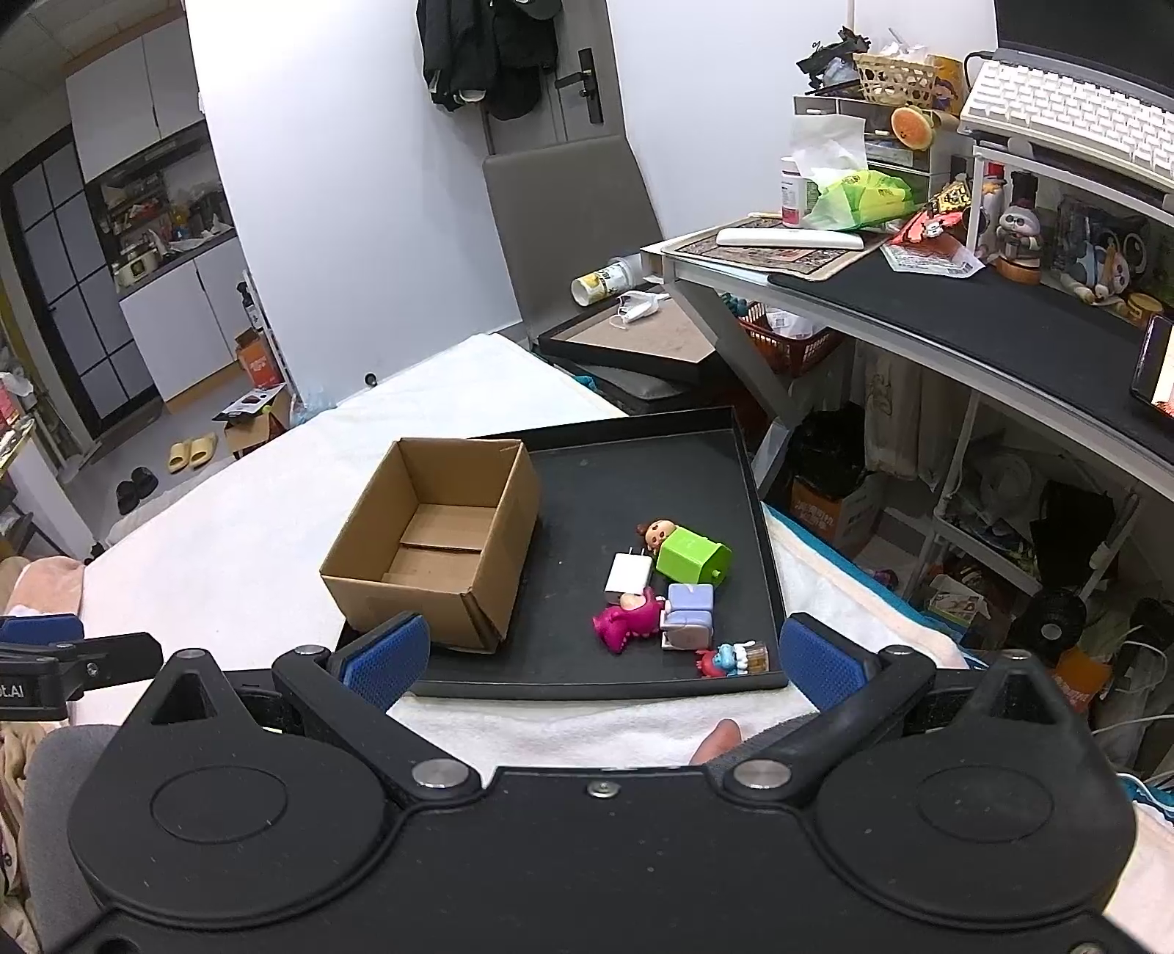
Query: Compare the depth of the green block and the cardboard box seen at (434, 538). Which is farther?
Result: the cardboard box
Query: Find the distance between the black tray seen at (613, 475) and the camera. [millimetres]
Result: approximately 648 millimetres
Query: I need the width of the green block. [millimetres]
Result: approximately 45 millimetres
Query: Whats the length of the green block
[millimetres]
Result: approximately 65 millimetres
